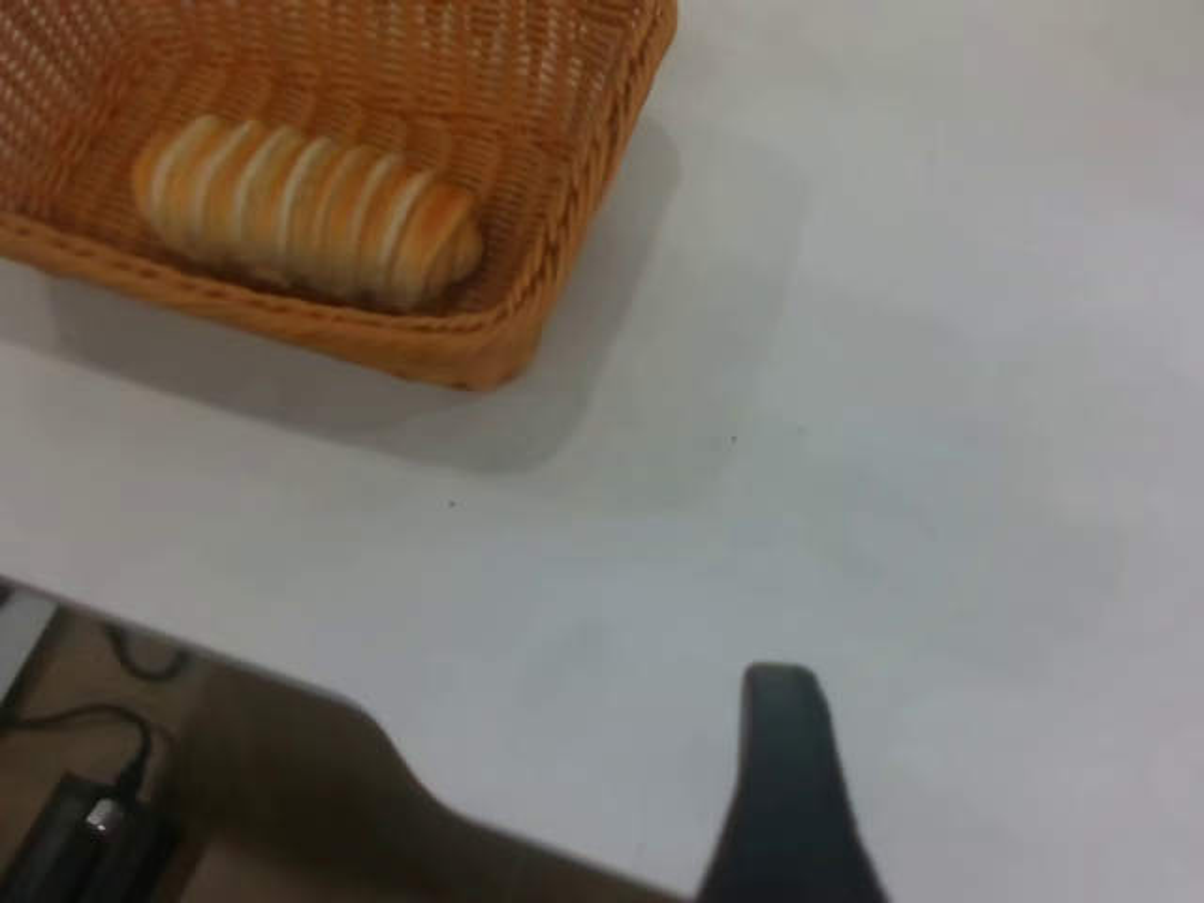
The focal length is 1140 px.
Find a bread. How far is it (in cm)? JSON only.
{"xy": [294, 207], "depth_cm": 45.0}
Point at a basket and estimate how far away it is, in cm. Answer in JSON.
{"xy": [508, 95], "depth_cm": 51.0}
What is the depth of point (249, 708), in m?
1.271
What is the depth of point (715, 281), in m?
0.498
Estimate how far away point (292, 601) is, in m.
0.438
